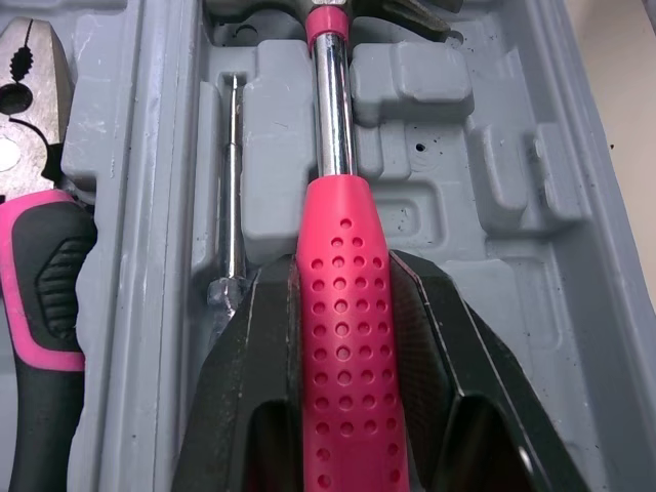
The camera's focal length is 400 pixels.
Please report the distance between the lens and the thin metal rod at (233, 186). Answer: 0.108 meters
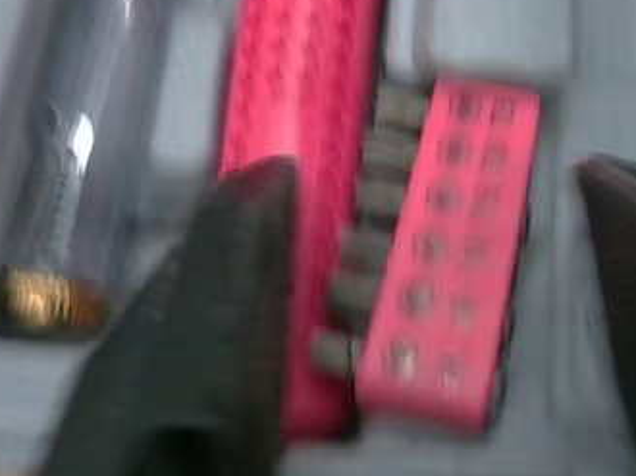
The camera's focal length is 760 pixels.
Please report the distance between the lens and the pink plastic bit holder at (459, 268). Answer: 0.099 meters
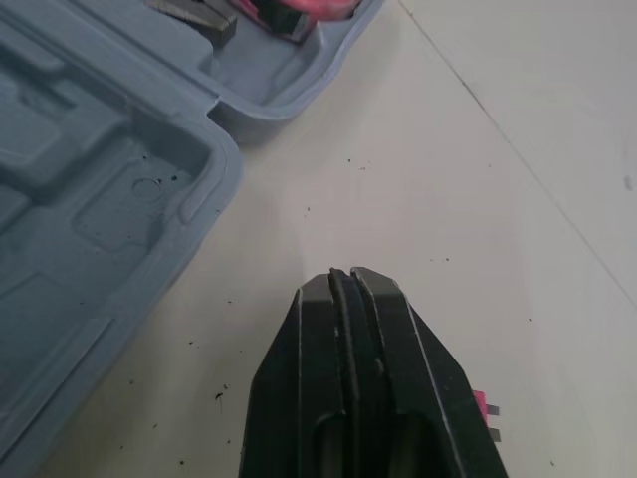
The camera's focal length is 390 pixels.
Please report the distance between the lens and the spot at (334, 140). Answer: 0.125 meters
